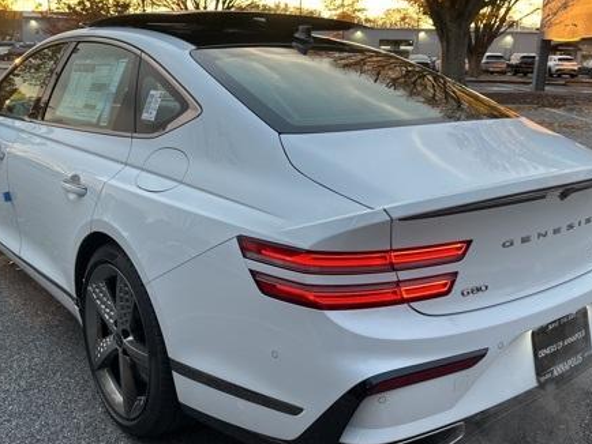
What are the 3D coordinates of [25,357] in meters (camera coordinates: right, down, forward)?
(-1.35, 0.68, 3.33)

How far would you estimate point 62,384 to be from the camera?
3.09 m

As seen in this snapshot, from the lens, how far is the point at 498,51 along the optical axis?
67.6 meters

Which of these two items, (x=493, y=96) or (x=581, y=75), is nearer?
(x=493, y=96)

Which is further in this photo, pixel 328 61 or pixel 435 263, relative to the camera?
pixel 328 61

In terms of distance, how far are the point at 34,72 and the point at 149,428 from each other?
7.29 ft

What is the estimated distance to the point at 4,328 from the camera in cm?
364

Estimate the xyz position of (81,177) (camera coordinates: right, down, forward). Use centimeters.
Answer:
(-90, -19, 278)

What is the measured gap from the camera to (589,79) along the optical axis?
138 feet

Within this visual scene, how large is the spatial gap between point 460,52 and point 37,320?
45.0ft

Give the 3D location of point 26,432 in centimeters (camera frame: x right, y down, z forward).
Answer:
(-109, 85, 270)

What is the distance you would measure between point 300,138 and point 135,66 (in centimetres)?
100

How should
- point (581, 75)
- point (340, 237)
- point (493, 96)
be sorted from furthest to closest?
1. point (581, 75)
2. point (493, 96)
3. point (340, 237)

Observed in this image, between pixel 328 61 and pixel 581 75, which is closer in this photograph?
pixel 328 61

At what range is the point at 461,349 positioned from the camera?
74.4 inches

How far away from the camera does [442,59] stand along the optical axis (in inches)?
632

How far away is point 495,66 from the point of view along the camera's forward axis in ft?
156

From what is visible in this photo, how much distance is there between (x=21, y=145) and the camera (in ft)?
11.3

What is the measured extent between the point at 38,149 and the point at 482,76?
142 feet

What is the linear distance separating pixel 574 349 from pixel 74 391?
213 cm

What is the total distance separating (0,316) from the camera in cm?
380

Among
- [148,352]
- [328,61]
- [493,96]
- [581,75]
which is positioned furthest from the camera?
[581,75]

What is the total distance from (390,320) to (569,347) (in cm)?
76
